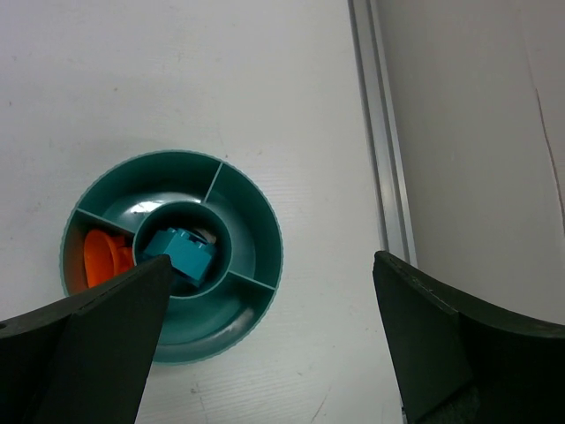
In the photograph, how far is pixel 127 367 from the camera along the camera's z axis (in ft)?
0.346

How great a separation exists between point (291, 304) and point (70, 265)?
20.7 centimetres

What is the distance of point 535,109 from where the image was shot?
1.055 ft

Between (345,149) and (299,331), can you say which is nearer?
(299,331)

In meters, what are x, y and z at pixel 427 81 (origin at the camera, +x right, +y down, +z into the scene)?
(0.181, -0.167, 0.436)

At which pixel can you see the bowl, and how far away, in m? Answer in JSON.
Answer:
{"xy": [250, 216], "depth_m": 0.302}

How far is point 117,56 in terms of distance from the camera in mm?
341

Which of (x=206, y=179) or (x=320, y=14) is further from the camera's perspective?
(x=320, y=14)

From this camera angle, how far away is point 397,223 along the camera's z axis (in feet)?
1.465

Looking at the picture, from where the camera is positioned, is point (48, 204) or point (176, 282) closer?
point (176, 282)

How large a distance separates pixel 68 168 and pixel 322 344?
297 mm

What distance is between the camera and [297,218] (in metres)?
0.379

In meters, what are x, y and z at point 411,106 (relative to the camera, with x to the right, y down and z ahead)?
(0.170, -0.144, 0.462)

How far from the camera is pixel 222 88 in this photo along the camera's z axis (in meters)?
0.375

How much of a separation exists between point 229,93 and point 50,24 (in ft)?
0.576

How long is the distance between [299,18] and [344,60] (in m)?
0.076

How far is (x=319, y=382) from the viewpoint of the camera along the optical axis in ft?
1.161

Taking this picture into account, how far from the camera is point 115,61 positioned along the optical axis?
33.9 cm
